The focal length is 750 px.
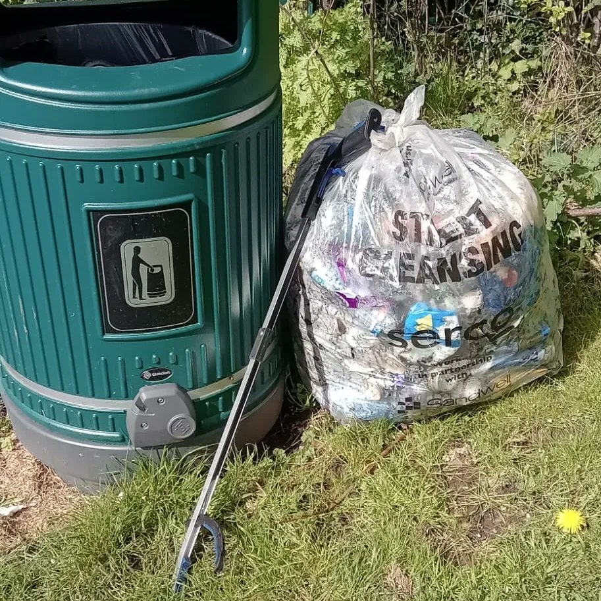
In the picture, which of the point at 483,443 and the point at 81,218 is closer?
the point at 81,218

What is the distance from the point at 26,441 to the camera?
202 centimetres

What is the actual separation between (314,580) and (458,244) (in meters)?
0.89

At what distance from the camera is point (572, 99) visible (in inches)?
131

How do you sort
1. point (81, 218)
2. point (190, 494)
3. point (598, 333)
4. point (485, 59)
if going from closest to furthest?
point (81, 218)
point (190, 494)
point (598, 333)
point (485, 59)

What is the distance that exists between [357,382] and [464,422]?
350 mm

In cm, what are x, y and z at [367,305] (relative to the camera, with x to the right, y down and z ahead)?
(17, 1, 194)

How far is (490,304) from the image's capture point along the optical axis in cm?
195

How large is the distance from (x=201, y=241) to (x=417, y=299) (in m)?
0.58

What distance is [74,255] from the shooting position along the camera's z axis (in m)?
1.64

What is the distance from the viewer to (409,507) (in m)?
1.92

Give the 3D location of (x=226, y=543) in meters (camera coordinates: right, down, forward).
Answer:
(-0.18, 0.59, 1.84)

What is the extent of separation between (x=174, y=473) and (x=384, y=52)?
7.39 ft

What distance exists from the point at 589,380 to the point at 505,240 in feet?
2.08

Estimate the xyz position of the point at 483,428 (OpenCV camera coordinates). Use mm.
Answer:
(523, 365, 2156)

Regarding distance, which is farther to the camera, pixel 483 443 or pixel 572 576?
pixel 483 443

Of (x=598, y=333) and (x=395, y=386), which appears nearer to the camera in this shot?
(x=395, y=386)

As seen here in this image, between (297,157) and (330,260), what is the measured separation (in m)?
1.31

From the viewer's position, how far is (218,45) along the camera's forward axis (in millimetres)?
1924

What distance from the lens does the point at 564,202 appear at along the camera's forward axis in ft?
8.55

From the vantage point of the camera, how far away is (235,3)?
2.05 meters

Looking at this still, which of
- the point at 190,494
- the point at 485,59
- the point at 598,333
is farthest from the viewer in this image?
the point at 485,59

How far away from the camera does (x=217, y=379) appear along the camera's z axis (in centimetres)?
189
